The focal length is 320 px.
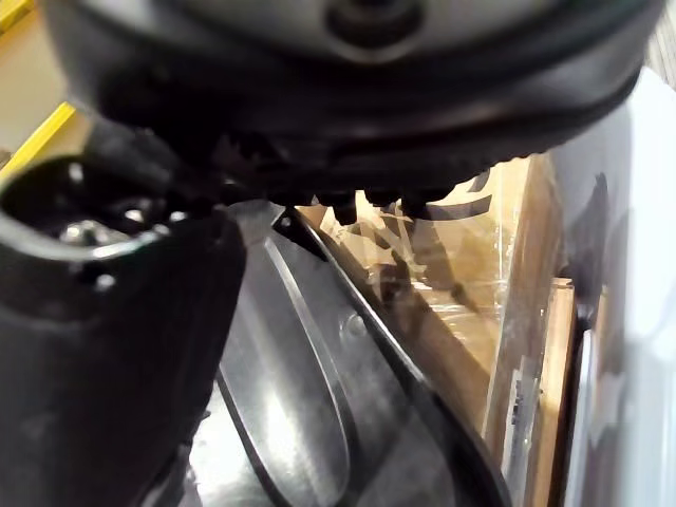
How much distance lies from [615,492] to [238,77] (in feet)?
0.523

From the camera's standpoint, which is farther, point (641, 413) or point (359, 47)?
point (641, 413)

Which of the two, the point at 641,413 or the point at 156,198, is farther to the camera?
the point at 641,413

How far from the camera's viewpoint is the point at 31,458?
0.042 metres

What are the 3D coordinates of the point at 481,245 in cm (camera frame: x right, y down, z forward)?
(6.0, -0.6, 14.1)

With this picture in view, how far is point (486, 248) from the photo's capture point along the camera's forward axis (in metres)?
0.139

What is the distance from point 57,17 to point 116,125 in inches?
0.62

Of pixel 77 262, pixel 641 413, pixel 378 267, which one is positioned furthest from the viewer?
pixel 378 267

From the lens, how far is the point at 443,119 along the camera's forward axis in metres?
0.051

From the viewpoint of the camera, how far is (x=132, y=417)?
5.1cm

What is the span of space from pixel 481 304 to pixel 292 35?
0.401 ft

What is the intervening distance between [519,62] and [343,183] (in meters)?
0.035

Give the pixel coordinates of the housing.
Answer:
(305, 411)

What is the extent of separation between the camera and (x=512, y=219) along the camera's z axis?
13.8 cm

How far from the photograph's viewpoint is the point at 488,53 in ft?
0.143

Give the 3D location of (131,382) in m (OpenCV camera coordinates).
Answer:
(-0.034, 0.019, 0.050)

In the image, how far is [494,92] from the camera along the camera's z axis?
47 mm

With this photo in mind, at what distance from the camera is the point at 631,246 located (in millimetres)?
137
